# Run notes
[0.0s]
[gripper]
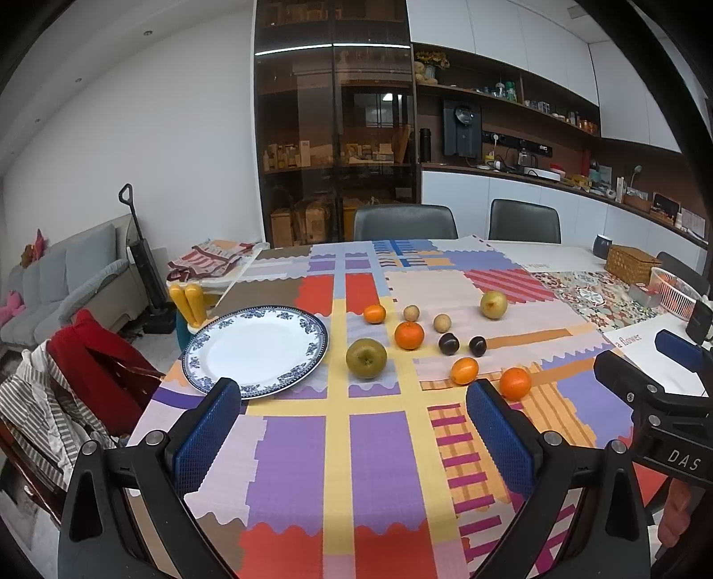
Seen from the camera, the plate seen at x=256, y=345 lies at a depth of 38 cm.
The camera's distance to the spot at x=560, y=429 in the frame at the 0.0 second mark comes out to 22 cm.
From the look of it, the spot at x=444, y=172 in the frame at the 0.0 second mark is 120 cm from the camera.
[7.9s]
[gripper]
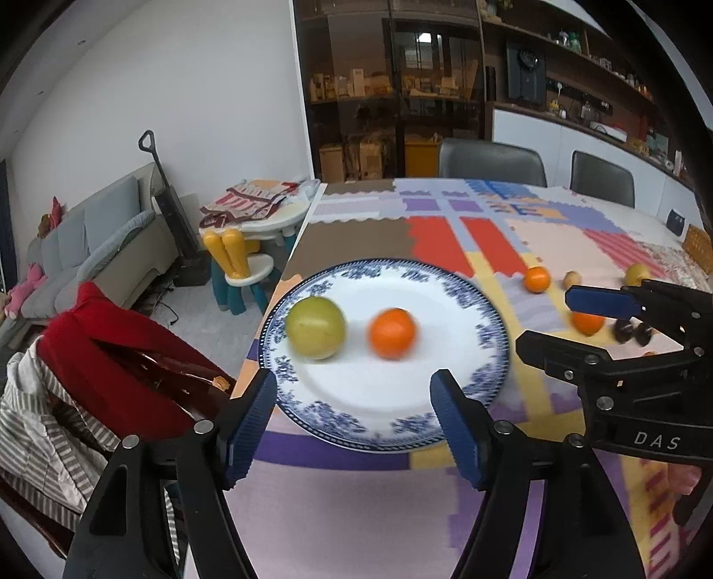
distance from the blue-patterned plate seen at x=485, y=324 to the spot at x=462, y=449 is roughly 18 cm
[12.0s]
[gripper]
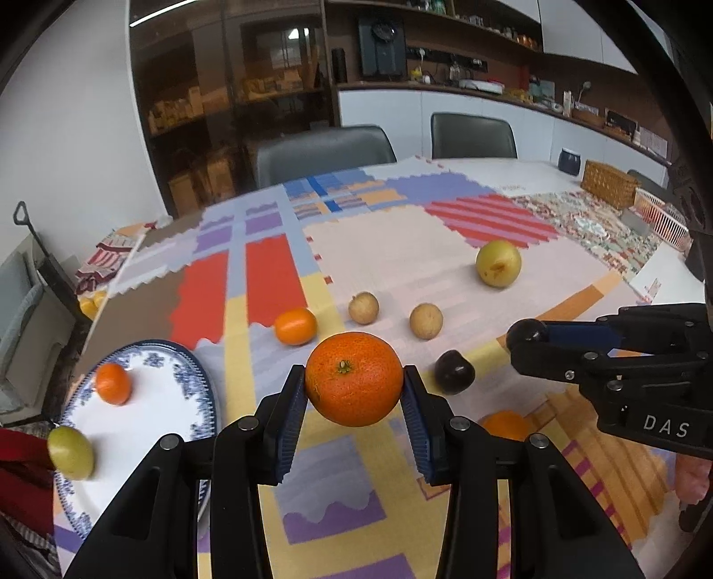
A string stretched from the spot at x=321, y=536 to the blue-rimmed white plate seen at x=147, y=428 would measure 16 cm.
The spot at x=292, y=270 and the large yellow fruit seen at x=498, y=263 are 22 cm apart.
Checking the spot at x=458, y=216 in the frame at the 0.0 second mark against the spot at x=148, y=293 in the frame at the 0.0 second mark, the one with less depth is the spot at x=458, y=216 in the frame at the 0.0 second mark.
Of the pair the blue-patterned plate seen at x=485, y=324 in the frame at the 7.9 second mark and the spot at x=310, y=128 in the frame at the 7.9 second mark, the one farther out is the spot at x=310, y=128 in the frame at the 7.9 second mark.
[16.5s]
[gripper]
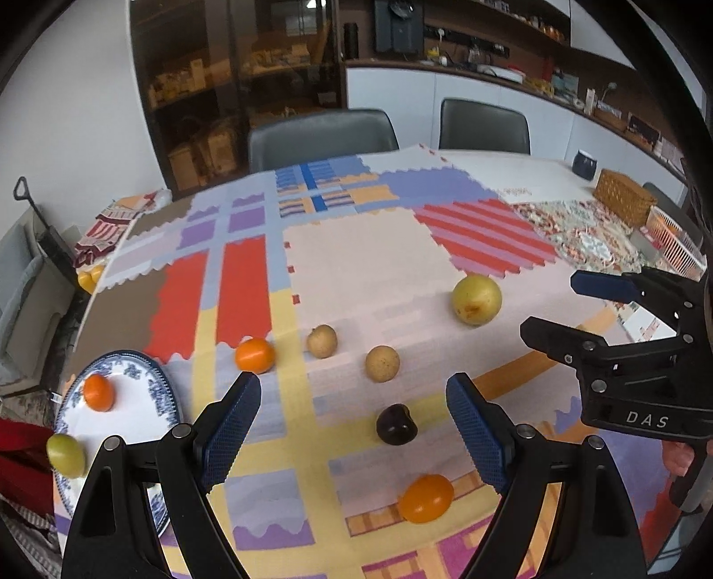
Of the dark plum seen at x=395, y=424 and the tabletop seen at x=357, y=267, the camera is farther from the tabletop.
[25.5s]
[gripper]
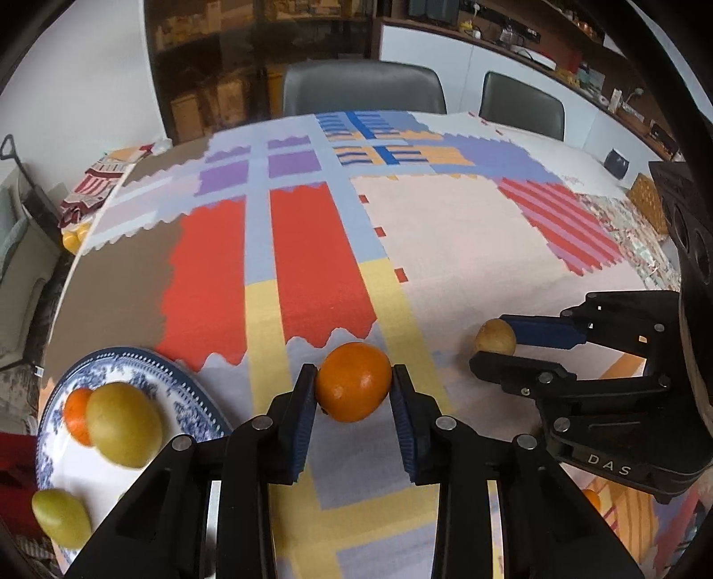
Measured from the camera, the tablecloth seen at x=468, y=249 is 22 cm away.
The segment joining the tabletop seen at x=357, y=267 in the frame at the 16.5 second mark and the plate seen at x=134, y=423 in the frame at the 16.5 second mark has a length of 29 cm.
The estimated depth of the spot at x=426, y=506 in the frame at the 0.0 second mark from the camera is 18 cm.
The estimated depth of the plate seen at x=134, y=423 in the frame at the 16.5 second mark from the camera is 18 cm.
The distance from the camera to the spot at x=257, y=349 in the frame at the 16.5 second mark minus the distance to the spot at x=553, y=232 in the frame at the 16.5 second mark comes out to -15 cm.
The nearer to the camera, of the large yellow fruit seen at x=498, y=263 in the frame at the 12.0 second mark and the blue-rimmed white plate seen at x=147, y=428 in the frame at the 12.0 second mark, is the blue-rimmed white plate.
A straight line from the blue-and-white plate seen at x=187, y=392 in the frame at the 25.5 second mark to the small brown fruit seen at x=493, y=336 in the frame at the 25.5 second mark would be 18 cm long.
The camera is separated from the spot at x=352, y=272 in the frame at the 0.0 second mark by 62 cm.
